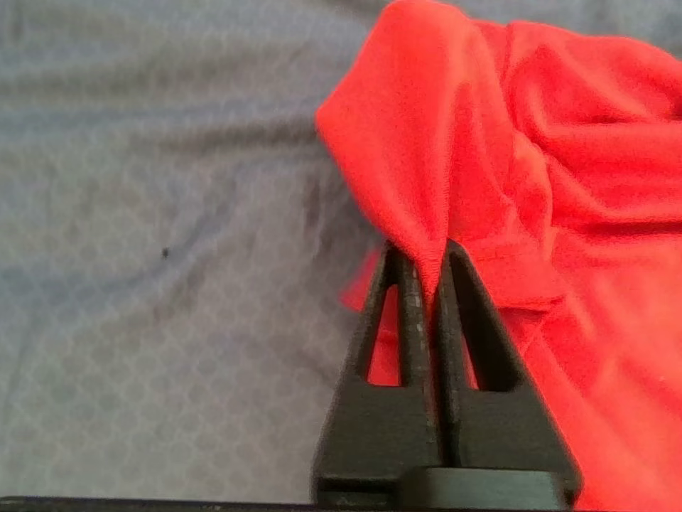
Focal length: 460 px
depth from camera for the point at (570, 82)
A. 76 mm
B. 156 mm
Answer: B
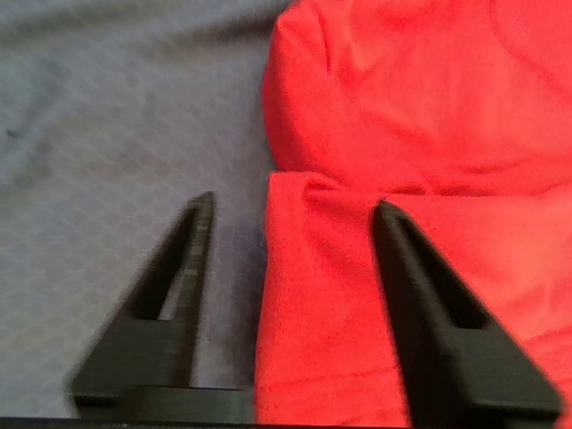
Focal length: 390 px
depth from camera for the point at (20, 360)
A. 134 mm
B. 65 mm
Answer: A
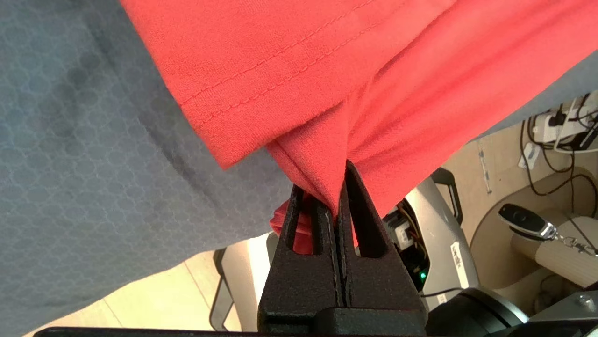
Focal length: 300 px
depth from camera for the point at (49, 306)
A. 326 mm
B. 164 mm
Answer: B
